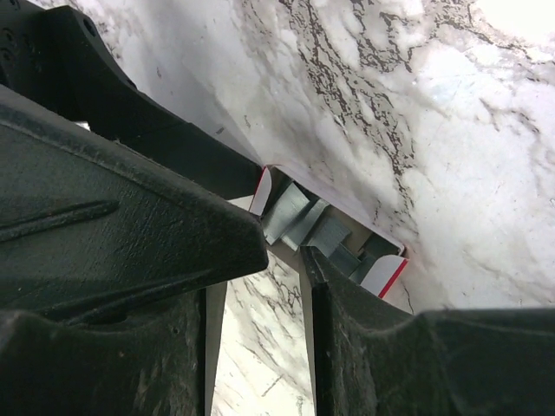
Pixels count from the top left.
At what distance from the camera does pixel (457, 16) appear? 10.8 cm
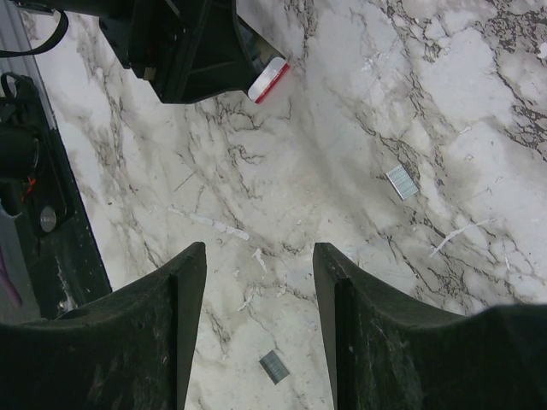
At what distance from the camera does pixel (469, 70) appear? 20.3 cm
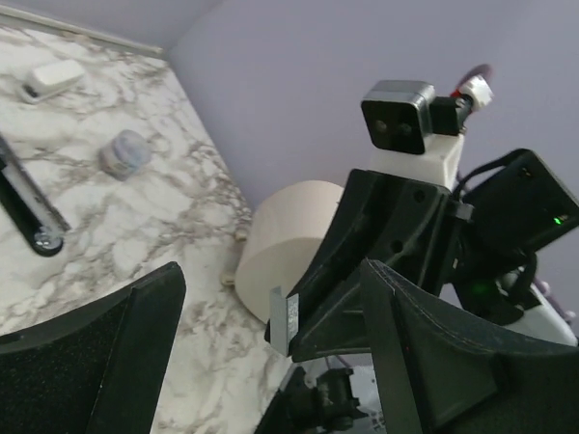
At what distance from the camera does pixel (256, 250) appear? 61.8 cm
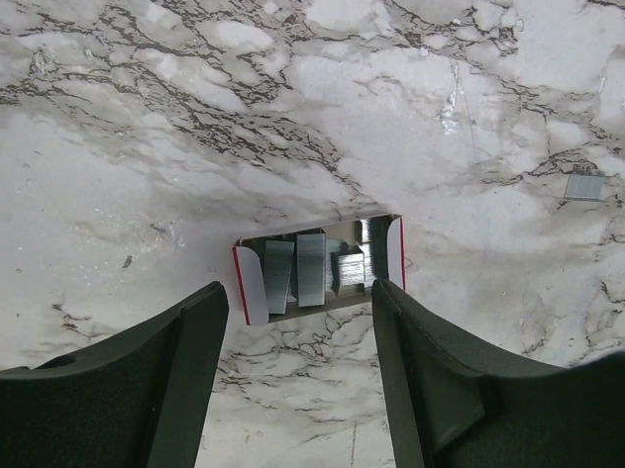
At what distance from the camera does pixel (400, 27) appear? 15.4 cm
